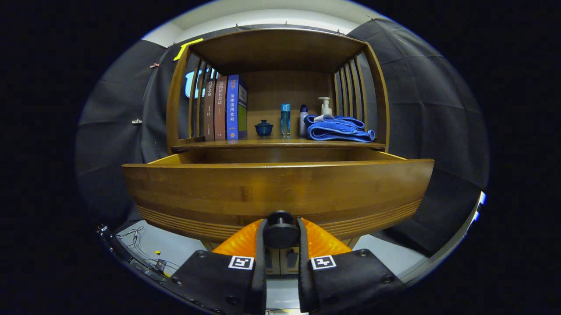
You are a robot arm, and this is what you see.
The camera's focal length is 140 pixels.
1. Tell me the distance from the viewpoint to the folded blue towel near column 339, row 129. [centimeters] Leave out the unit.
33
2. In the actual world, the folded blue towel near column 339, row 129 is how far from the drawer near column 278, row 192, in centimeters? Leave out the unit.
27
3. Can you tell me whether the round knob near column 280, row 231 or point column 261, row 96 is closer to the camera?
round knob near column 280, row 231
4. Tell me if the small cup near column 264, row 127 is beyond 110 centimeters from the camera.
Nope
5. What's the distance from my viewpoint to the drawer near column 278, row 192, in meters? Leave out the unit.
0.14
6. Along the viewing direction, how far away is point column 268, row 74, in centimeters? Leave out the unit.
53
